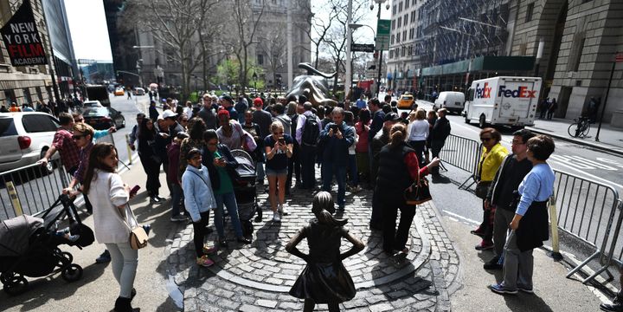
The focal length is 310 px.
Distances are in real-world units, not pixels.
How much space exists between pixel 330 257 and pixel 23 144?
1006 cm

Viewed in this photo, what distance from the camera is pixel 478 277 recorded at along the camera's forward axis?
4.29m

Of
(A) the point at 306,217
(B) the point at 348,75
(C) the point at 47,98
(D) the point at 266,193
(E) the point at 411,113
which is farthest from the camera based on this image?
(C) the point at 47,98

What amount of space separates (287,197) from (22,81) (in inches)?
864

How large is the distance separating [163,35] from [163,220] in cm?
4913

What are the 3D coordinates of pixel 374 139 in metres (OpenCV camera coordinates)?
(1.35, -0.34, 6.75)

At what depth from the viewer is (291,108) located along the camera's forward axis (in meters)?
8.05

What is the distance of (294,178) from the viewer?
8719 millimetres

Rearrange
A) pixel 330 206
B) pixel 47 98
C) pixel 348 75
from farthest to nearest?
pixel 47 98 > pixel 348 75 > pixel 330 206

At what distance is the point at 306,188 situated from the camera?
7.76m

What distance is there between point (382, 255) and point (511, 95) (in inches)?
660

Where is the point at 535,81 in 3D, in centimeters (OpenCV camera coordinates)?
(1192, -399, 1677)

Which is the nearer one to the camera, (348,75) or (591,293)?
(591,293)

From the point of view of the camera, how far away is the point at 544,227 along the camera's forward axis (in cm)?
359

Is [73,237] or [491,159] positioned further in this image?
[491,159]

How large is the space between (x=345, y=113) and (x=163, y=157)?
4.10 metres

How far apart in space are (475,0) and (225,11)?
98.3 feet

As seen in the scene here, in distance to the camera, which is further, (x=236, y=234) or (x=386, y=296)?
(x=236, y=234)

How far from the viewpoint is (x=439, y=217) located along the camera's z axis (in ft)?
20.4

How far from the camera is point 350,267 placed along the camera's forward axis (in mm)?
4469

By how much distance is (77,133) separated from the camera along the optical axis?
453cm

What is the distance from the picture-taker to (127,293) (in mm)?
3453

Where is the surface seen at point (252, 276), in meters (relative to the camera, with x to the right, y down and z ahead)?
(-0.80, 1.62, 4.25)
